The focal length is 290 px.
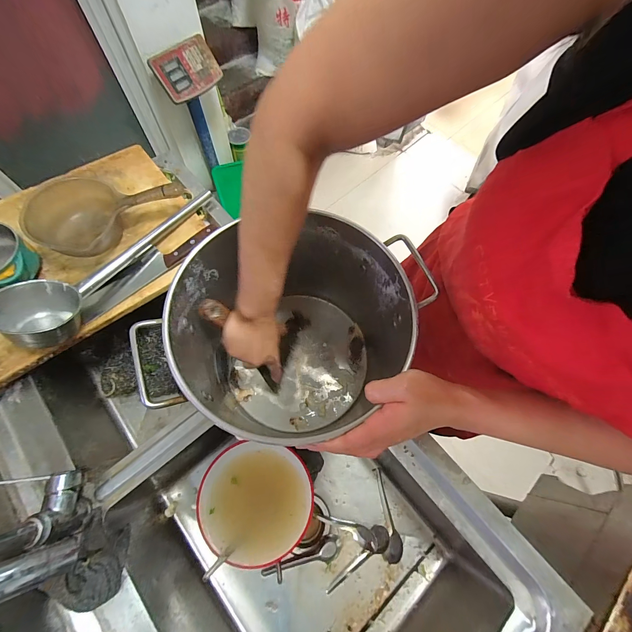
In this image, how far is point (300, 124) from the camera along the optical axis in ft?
0.682

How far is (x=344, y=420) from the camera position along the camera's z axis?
50.5 cm

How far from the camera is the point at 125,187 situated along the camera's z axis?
649mm

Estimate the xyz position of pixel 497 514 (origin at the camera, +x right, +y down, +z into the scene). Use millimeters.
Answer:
(293, 320, 468)

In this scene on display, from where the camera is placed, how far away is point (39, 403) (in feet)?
1.642

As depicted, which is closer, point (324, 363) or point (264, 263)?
point (264, 263)

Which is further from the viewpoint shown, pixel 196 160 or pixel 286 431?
pixel 196 160

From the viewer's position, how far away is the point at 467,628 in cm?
46.6

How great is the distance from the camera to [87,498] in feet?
1.468

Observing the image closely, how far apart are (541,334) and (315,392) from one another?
14.65 inches

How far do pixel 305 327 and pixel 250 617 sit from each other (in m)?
0.573

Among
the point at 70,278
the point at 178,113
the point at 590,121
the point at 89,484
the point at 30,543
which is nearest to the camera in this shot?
the point at 590,121

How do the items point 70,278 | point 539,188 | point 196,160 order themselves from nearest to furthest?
1. point 539,188
2. point 70,278
3. point 196,160

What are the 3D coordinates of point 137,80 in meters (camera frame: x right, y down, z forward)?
(-0.659, -0.872, 1.074)

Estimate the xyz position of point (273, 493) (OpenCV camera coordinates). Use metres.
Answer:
(-0.079, 0.328, 0.537)

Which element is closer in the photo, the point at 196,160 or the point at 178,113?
the point at 178,113

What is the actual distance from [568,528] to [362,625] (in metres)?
0.443

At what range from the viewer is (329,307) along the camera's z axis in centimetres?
58.3

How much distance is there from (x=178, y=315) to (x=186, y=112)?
4.298 feet

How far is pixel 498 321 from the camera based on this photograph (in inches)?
10.30

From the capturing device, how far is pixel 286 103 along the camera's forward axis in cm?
20.2

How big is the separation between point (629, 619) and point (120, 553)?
2.379 ft

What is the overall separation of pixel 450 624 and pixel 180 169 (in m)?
1.069
